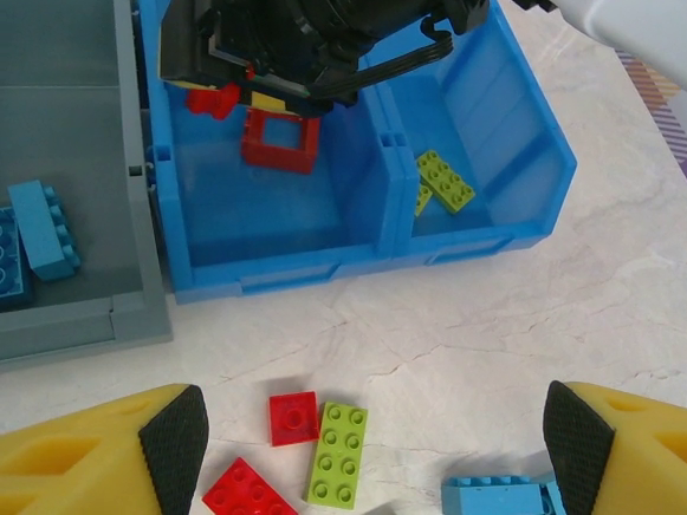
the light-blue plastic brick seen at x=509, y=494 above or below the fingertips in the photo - Below.
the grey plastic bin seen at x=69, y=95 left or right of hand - Left.
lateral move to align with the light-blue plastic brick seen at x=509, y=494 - Right by 3.8 in.
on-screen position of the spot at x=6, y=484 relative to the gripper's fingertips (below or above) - Below.
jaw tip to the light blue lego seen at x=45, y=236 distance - 11.9 in.
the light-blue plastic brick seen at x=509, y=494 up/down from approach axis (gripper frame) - Down by 9.1 in.
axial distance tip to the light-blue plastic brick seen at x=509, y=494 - 5.5 in.
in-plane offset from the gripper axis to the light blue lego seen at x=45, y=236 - Left by 8.5 in / down by 2.5 in.
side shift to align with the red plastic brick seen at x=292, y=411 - Left by 2.1 in.
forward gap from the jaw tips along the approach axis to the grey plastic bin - 12.9 in.
